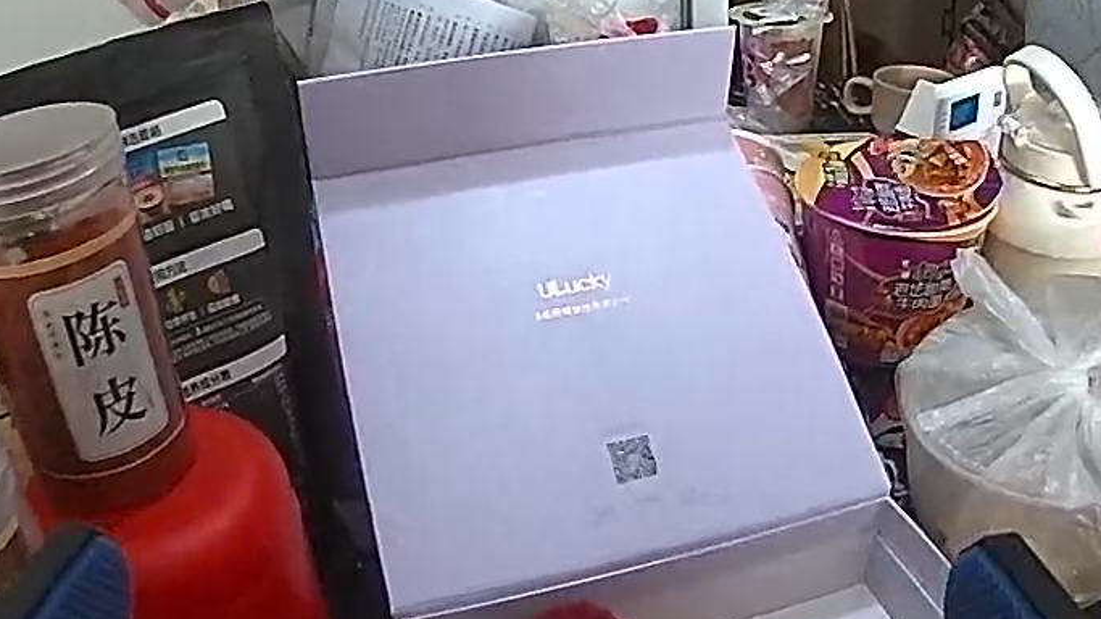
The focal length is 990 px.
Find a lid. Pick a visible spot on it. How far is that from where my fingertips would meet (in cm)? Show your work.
Where the fingertips would meet: pixel (526, 505), depth ≈ 13.1 cm
Lid: pixel (592, 374), depth ≈ 43.6 cm
Ahead = object depth - fingertip depth = 43.6 - 13.1 = 30.5 cm
Right of the fingertips ≈ 2.8 cm
Down from the fingertips ≈ 2.2 cm
Total distance = √(ahead² + right² + down²) = √(30.5² + 2.8² + 2.2²) = 30.7 cm
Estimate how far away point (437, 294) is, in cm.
45.4
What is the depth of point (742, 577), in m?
0.407
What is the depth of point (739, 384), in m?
0.437
